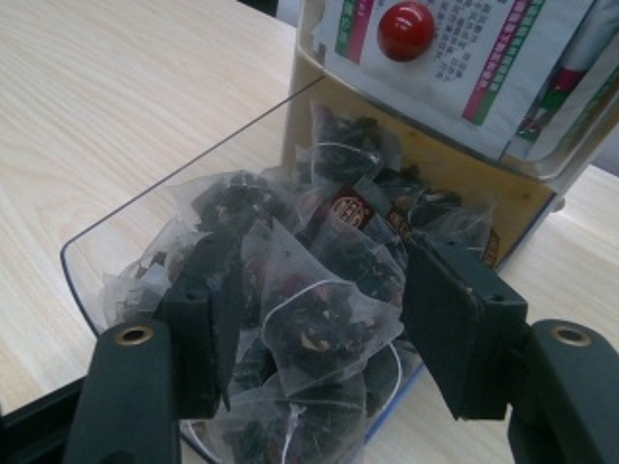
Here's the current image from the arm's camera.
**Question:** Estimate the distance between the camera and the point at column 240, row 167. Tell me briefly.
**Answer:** Roughly 188 mm from the viewpoint.

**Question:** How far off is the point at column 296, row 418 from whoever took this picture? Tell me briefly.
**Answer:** 123 mm from the camera.

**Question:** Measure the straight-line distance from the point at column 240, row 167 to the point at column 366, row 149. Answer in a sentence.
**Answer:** It comes to 58 mm.

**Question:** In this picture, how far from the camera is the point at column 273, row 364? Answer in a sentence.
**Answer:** I'd estimate 142 mm.

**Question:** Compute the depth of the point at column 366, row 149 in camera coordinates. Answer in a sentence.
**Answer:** It's about 195 mm away.

